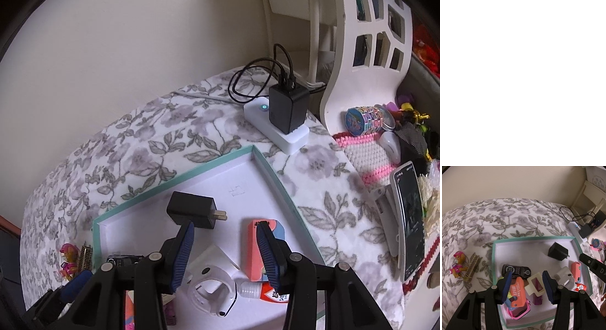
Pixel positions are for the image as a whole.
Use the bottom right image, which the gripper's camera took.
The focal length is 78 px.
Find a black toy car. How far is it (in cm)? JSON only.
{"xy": [516, 270], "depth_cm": 16.8}
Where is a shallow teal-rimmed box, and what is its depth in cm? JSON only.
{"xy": [493, 257], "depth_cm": 17.4}
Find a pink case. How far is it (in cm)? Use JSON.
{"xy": [576, 270], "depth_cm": 19.9}
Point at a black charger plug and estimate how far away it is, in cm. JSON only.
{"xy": [558, 253], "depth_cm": 19.9}
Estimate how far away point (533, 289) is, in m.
0.16
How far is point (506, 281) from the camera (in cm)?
8.7
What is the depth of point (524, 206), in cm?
32.5
